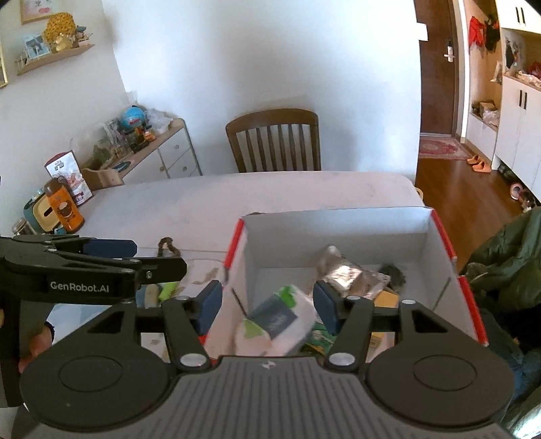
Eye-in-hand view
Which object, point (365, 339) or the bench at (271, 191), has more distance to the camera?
I think the bench at (271, 191).
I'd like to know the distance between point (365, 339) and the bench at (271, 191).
It comes to 0.56 meters.
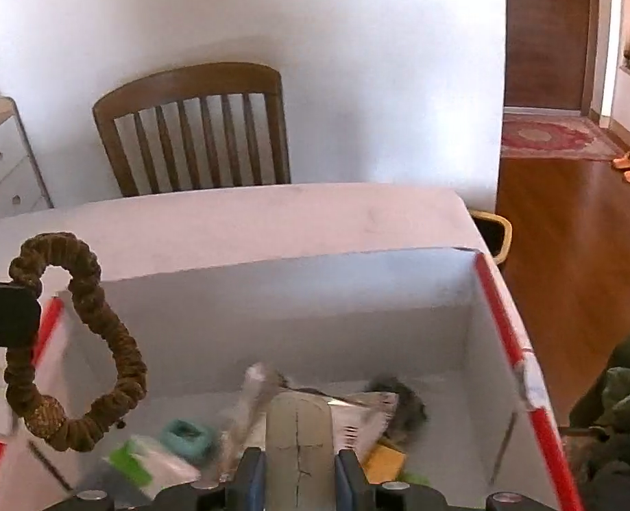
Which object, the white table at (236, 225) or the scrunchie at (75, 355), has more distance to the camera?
I think the white table.
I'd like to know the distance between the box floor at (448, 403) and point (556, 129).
It comes to 2.67 meters.
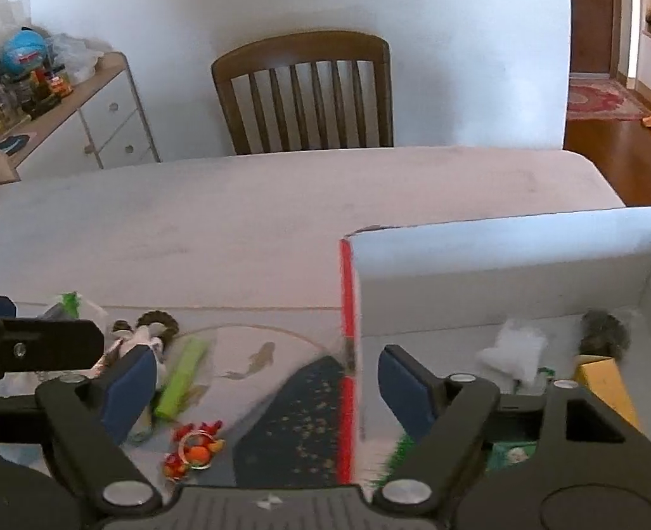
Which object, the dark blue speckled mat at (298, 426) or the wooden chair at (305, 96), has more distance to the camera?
I think the wooden chair.
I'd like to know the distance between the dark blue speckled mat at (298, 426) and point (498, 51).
It comes to 1.19 meters.
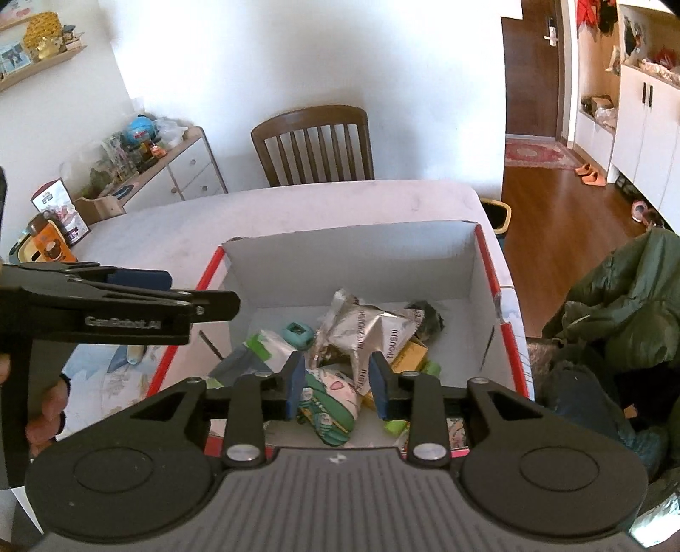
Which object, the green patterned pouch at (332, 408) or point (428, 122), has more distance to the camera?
I think point (428, 122).
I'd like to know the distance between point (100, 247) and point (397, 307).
It comes to 0.81 meters.
